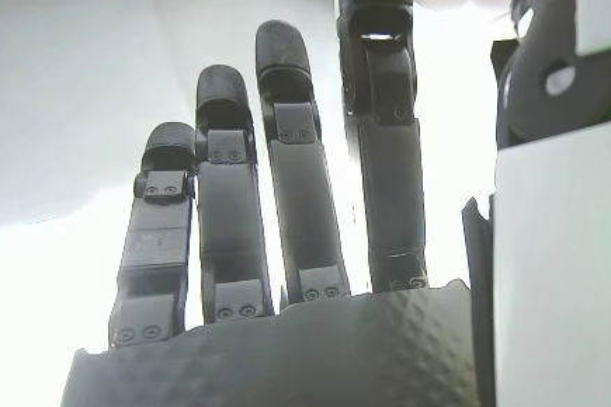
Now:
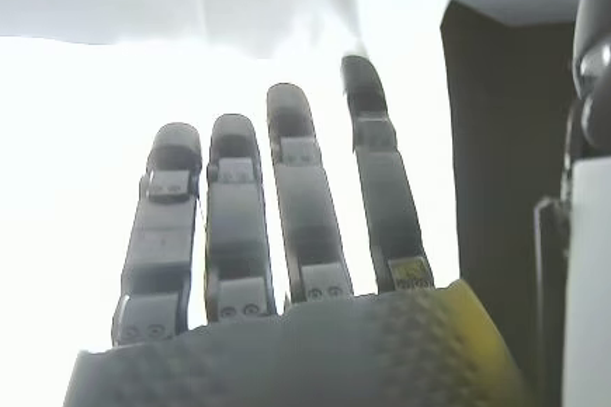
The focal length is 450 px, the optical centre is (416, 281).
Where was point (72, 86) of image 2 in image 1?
[41, 269]
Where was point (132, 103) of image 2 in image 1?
[114, 266]
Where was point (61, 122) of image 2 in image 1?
[39, 312]
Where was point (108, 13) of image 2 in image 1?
[63, 172]
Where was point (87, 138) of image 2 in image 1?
[73, 320]
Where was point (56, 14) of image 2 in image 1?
[4, 194]
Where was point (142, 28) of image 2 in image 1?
[106, 177]
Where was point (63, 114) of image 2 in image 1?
[40, 302]
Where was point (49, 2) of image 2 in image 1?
out of view
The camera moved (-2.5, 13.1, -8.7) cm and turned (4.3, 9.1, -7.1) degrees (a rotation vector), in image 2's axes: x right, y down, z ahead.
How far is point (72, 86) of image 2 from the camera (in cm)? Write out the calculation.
In image 1: (41, 269)
Lens distortion: too large to triangulate
Depth by eye: about 33.5 cm
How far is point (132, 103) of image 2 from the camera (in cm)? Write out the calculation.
In image 1: (114, 266)
Lens distortion: too large to triangulate
Depth by eye: about 36.3 cm
